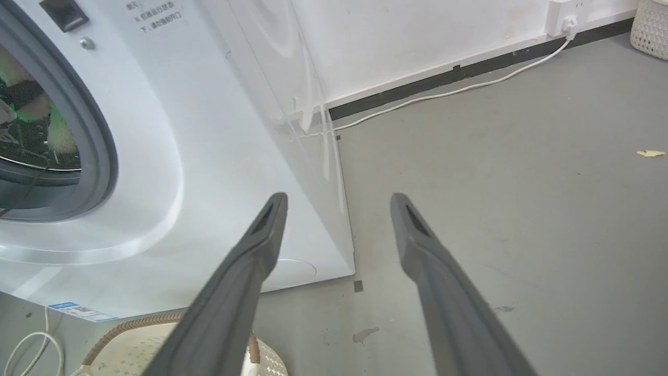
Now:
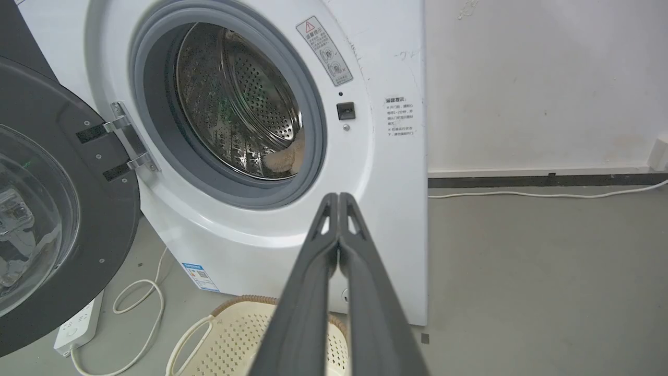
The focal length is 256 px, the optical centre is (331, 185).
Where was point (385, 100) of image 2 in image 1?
out of view
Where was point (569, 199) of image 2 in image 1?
[477, 90]
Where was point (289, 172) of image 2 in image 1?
hidden
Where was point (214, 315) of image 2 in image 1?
[88, 364]
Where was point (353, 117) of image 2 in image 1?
[83, 19]
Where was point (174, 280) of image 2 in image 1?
[68, 322]
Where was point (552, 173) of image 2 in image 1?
[457, 66]
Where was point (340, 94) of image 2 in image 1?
out of view
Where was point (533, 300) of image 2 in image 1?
[459, 206]
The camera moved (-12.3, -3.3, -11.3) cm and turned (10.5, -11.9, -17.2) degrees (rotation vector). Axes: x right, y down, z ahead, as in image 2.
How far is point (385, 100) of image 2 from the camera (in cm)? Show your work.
In image 1: out of view, so can't triangulate
Depth by eye ~ 28.8 cm
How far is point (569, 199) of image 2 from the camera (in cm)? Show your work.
In image 1: (477, 90)
Lens distortion: too large to triangulate
Depth by eye ~ 73.9 cm
